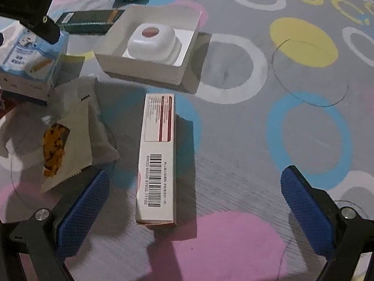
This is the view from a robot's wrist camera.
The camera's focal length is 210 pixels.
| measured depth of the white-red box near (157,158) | 138mm |
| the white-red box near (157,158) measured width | 25mm |
